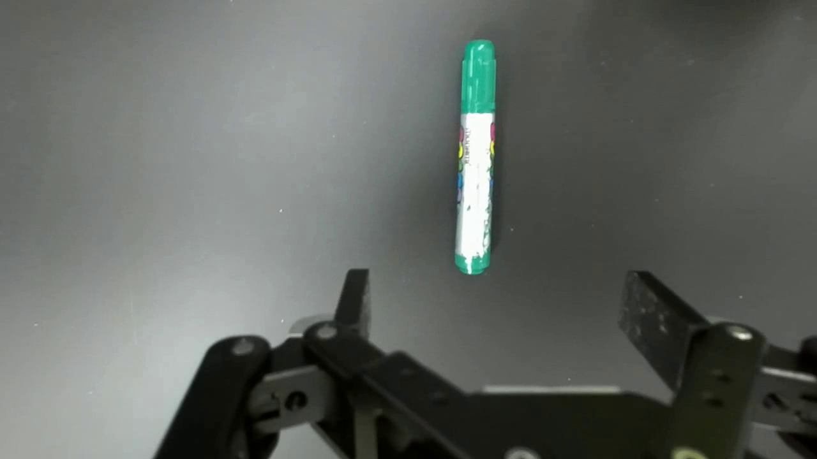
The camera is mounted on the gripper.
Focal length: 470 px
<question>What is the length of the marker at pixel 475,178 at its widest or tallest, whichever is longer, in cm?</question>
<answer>11.9 centimetres</answer>
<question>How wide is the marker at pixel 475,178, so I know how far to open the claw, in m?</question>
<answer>0.018 metres</answer>
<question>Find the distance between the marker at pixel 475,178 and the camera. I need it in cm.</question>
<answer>24.0 centimetres</answer>
